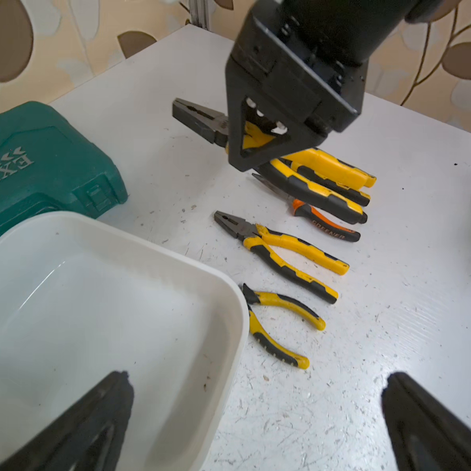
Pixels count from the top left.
### Aligning with the teal EXPLOIT case at (19, 168). Lateral correction? Vertical correction?
(A) 0.27 m to the right, 0.02 m up
(B) 0.27 m to the left, 0.02 m up
(B) 0.27 m to the left, 0.02 m up

### Am I, at my fingertips, closer than 0.5 m to the pliers at (253, 234)?
(A) Yes
(B) No
(A) Yes

